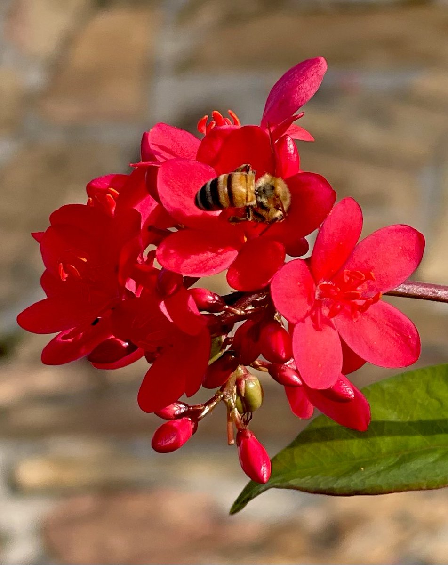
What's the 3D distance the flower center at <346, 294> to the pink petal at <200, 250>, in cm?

Just about 2 centimeters.

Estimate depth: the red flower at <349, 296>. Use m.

The depth is 0.14 meters.

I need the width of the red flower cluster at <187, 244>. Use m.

Close to 0.06 meters.

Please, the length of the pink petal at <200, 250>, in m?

0.01 meters end to end.

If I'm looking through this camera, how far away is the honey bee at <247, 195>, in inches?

Approximately 5 inches.

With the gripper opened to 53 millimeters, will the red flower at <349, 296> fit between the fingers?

Yes.

